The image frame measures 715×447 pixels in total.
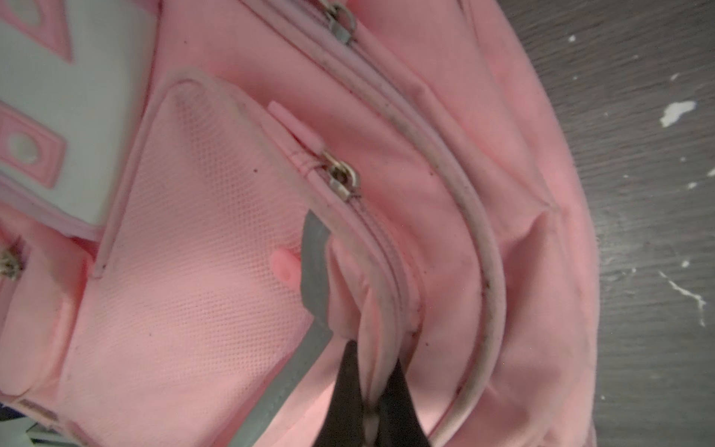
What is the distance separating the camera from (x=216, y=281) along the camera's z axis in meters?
0.106

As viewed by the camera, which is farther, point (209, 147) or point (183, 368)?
point (183, 368)

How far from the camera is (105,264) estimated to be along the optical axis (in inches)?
4.76

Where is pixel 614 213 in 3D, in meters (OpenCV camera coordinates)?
(0.117, -0.004, 0.110)

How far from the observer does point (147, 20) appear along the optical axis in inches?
3.86

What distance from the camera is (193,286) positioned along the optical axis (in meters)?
0.109

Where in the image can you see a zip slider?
(343, 180)

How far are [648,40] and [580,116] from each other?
0.032 meters

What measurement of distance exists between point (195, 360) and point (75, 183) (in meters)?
0.087

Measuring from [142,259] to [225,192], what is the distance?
5.7 centimetres

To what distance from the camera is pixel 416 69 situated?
0.078 meters

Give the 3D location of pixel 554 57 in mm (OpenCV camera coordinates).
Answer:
(82, -65, 99)

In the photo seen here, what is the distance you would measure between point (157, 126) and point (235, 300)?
69 mm

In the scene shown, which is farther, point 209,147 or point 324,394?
point 324,394

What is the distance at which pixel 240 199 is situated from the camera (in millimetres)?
91

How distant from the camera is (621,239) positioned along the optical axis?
4.41 inches

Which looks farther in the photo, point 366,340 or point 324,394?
point 324,394

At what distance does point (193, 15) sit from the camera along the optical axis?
3.51 inches
